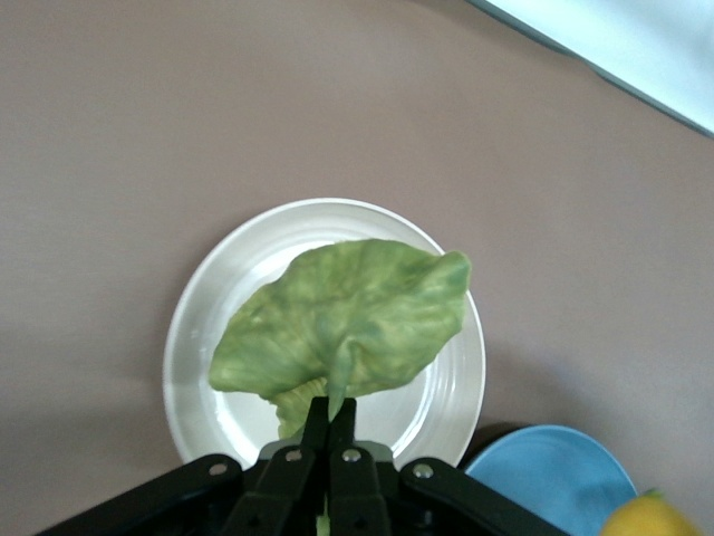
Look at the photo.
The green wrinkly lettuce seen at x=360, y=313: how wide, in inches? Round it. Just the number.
2
